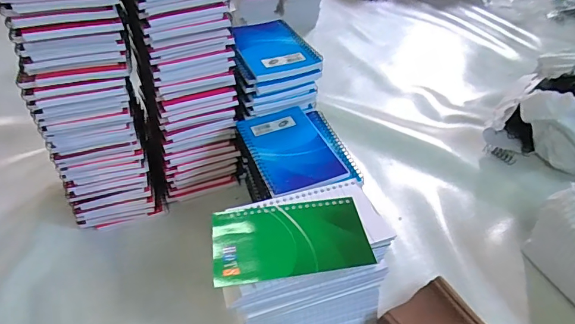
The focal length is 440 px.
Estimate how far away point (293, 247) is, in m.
0.375
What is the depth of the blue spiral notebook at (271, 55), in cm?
53.1
